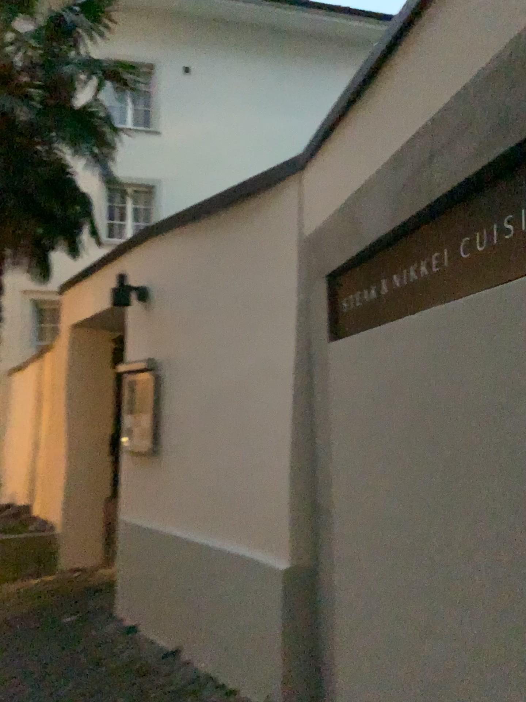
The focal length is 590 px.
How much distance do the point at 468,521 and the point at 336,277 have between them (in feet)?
4.00

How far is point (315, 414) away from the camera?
8.52 feet

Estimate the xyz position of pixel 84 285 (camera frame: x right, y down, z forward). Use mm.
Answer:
(-1476, -485, 4898)

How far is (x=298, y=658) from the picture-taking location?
2.51 meters

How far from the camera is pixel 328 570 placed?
237 cm

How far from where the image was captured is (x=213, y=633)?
2.90 m

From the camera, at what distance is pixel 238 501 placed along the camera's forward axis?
2.90 meters

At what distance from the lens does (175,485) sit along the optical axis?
3.37 m

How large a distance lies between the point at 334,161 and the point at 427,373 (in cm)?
114

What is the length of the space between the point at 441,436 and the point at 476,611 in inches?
16.7

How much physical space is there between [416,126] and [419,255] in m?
0.37

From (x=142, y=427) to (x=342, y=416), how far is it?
1.77 metres

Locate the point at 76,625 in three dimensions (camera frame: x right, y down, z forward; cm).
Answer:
(-116, 176, 367)

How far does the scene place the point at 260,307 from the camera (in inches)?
117

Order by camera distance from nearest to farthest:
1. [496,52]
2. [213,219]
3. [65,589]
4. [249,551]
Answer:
[496,52] → [249,551] → [213,219] → [65,589]

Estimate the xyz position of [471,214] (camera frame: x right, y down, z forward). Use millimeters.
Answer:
(546, -338, 1532)

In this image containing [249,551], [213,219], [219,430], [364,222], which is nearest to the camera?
[364,222]

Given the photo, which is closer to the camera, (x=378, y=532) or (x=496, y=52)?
(x=496, y=52)

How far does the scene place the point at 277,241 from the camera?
115 inches

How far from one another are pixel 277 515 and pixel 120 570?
163 centimetres

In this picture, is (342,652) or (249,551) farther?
(249,551)

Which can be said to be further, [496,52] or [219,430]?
[219,430]

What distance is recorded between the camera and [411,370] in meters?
1.72
